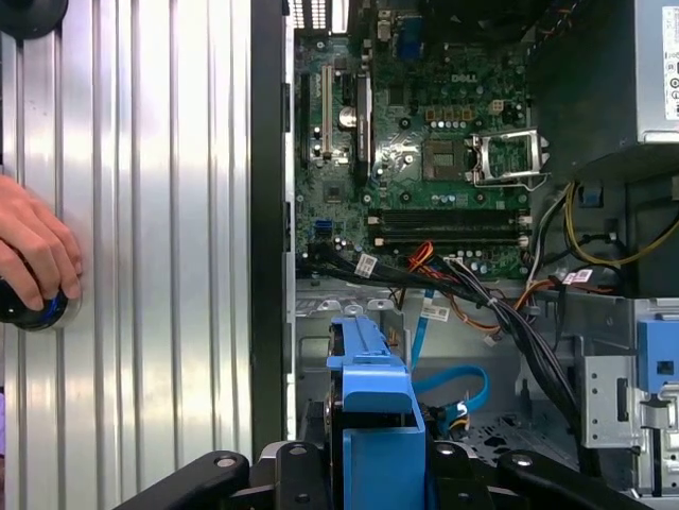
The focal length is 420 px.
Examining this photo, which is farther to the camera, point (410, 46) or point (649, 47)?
point (410, 46)

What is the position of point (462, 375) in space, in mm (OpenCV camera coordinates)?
(129, 120, 434)

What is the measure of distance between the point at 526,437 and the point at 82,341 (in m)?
0.450

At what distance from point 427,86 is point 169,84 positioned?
26.8cm

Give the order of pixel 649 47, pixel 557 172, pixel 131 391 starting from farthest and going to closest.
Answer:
pixel 131 391
pixel 557 172
pixel 649 47

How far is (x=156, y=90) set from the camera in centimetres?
43.9

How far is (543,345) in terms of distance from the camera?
33.9cm

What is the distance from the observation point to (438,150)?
0.421m

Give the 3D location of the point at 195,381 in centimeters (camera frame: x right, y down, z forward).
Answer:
(-14.6, 12.6, 43.2)

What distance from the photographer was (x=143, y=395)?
0.432 m

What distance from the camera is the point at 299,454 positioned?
108 millimetres

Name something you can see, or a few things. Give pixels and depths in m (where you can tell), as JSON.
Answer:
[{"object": "blue flat cable", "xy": [484, 388]}, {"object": "cage floor", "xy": [493, 434], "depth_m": 0.402}, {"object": "carrier", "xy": [371, 394], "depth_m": 0.111}]

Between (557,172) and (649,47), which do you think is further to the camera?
(557,172)

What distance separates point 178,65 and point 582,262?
1.535 feet

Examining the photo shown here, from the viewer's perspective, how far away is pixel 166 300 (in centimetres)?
43.4

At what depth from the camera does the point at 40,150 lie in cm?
43.2

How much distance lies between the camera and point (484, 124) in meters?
0.423

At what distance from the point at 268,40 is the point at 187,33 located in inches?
9.39
